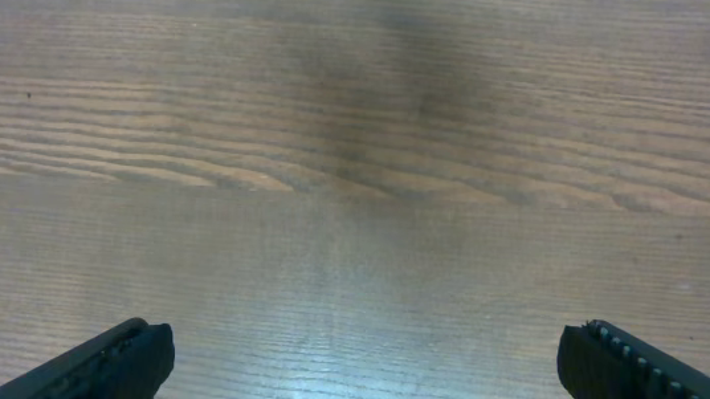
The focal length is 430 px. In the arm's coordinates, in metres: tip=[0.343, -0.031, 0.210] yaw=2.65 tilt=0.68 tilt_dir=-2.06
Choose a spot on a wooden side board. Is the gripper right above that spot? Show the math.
Wooden side board: pixel (370, 313)
Where the gripper would land: (365, 309)
Offset right in the picture ≈ 0.004 m
Offset up in the picture ≈ -0.003 m
Picture right, in the arm's axes = (cos(yaw), sin(yaw)) = (cos(2.65), sin(2.65)) = (-0.882, 0.472)
Picture up, in the arm's axes = (-sin(yaw), cos(yaw)) = (-0.472, -0.882)
Move = offset right × picture right + offset up × picture up = 0.004 × (-0.882, 0.472) + (-0.003) × (-0.472, -0.882) = (-0.002, 0.005) m
New position = tip + move = (0.343, -0.031) + (-0.002, 0.005) = (0.341, -0.026) m
Distance to move = √((-0.002)² + 0.005²) = 0.005 m
Lined up (within 0.02 m)? 0.005 < 0.02, so yes
